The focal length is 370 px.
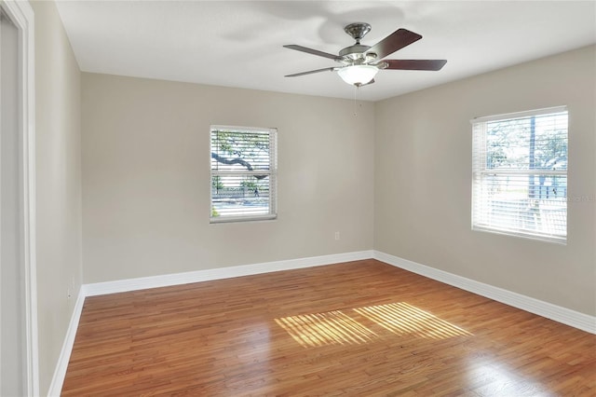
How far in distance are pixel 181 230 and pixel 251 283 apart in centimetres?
107

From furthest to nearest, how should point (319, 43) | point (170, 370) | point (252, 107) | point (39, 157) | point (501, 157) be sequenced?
1. point (252, 107)
2. point (501, 157)
3. point (319, 43)
4. point (170, 370)
5. point (39, 157)

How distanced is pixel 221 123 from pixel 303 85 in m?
1.13

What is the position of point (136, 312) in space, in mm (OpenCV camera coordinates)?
(-1566, 1105, 3594)

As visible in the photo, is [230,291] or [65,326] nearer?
[65,326]

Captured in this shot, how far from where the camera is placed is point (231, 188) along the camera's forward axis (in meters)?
4.81

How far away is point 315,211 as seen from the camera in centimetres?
536

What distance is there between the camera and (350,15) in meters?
2.55

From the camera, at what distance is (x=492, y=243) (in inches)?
159

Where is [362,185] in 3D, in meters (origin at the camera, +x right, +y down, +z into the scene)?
(1.00, -0.19, 5.74)

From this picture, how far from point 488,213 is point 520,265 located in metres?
0.65

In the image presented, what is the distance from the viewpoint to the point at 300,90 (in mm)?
4938

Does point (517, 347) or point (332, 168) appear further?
point (332, 168)

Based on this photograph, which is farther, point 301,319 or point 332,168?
point 332,168

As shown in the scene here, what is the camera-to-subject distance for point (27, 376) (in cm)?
159

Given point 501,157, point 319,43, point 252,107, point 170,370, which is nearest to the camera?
point 170,370

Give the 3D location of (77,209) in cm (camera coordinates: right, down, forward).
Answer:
(-220, 11, 370)

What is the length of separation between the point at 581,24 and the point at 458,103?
1662 millimetres

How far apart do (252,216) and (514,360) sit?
3276 mm

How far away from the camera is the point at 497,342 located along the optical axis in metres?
2.95

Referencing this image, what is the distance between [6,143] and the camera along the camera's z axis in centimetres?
152

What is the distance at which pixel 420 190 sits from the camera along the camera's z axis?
4977 mm

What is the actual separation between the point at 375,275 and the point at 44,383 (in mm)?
3795
